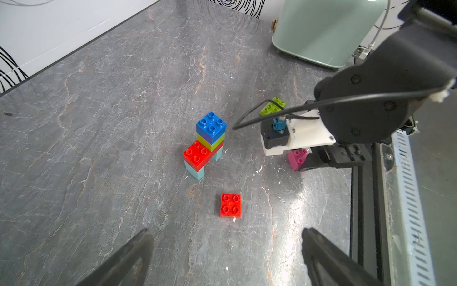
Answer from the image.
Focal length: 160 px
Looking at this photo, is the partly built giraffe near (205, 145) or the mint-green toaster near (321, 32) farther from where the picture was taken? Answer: mint-green toaster
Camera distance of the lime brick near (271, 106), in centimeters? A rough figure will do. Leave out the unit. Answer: 37
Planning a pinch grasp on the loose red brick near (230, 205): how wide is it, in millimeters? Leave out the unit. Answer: 32
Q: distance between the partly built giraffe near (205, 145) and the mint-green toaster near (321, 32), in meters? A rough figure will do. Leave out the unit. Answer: 0.42
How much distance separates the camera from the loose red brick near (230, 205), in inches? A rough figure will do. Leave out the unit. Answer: 10
